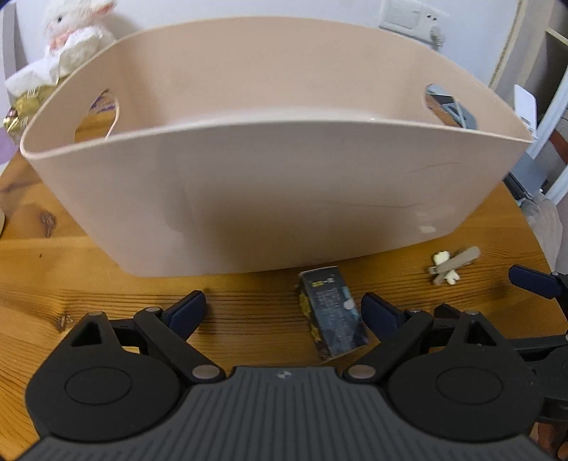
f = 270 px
Question: Is it the spot at pixel (252, 125) or the spot at pixel (194, 216) that's farther from the camera?
Answer: the spot at pixel (194, 216)

Question: Where along the depth axis is the spot at pixel (144, 127), counting from the camera, in centimetres? Round it.
Answer: 22 centimeters

Question: Measure the straight-line distance from the spot at pixel (144, 127) to the spot at pixel (244, 155). I need it in centimetres. Round it.
Answer: 20 centimeters

Question: What depth would a depth sensor at the camera report for the spot at pixel (333, 14), in centimetres? Round it.
Answer: 38 centimeters

Question: Depth to the spot at pixel (178, 174), please. I need it in centimetres. Round it.
Answer: 8 centimeters

